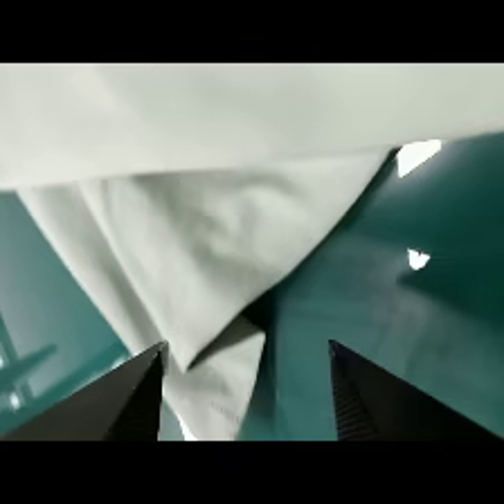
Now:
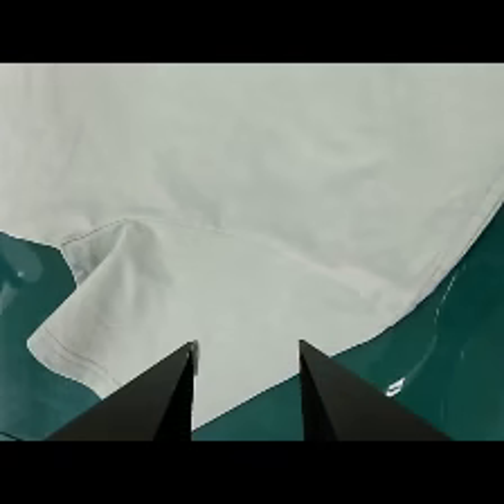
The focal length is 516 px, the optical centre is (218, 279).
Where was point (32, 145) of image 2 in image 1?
[80, 164]
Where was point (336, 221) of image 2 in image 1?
out of view
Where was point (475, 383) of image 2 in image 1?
out of view
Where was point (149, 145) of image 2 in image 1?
[224, 112]
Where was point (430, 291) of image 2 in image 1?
out of view
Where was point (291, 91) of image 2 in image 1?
out of view
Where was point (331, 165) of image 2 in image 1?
out of view
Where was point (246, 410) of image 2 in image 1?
out of view
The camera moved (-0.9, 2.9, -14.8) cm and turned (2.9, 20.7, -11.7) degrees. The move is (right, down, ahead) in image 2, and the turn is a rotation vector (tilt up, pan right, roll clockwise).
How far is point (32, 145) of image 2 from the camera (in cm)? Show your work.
Same point in image 1: (80, 164)
Lens distortion: small
Corrected for the turn = (80, 164) rotated by (-2.9, -20.7, 11.7) degrees = (-117, 123)
Parallax in x = -117 − 32 = -149 px
Pixels from centre = -117 − 218 = -335 px
Depth = (focal length × move right − pixels from centre × move ahead) / parallax = (516 × (-0.9) − (-335) × (-14.8)) / (-149) = (-464.4 − 4958) / (-149) = -5422.4 / (-149) = 36.4 cm
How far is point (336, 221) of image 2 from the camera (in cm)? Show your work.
Same point in image 1: out of view, so can't triangulate
Depth ≈ 30.0 cm
